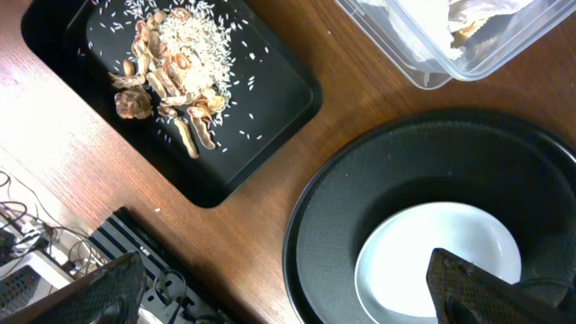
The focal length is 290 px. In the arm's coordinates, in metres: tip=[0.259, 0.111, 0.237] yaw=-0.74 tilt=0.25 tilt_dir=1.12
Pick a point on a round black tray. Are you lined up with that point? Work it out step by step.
Round black tray: pixel (474, 157)
Where the gripper would land: (304, 145)
Error right in the picture ≈ 0.188 m
Error up in the picture ≈ -0.010 m
Picture right, in the arm's axes = (cos(yaw), sin(yaw)) = (cos(-0.74), sin(-0.74)) = (0.738, -0.674)
Picture up, in the arm's axes = (-sin(yaw), cos(yaw)) = (0.674, 0.738)
Move = error right × picture right + error up × picture up = 0.188 × (0.738, -0.674) + (-0.010) × (0.674, 0.738) = (0.132, -0.134) m
Target = tip + move = (0.259, 0.111) + (0.132, -0.134) = (0.391, -0.023) m
Length of the move = √(0.132² + (-0.134)²) = 0.188 m
Lined up (within 0.02 m)? 0.188 ≥ 0.02, so no
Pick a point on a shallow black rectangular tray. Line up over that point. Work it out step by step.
Shallow black rectangular tray: pixel (60, 22)
Where the gripper would land: (304, 145)
Error right in the picture ≈ -0.269 m
Error up in the picture ≈ 0.133 m
Picture right, in the arm's axes = (cos(yaw), sin(yaw)) = (cos(-0.74), sin(-0.74)) = (0.738, -0.674)
Picture up, in the arm's axes = (-sin(yaw), cos(yaw)) = (0.674, 0.738)
Move = error right × picture right + error up × picture up = -0.269 × (0.738, -0.674) + 0.133 × (0.674, 0.738) = (-0.109, 0.279) m
Target = tip + move = (0.259, 0.111) + (-0.109, 0.279) = (0.150, 0.390) m
Length of the move = √((-0.109)² + 0.279²) = 0.300 m
Lined up before the move (within 0.02 m)? 0.300 ≥ 0.02, so no
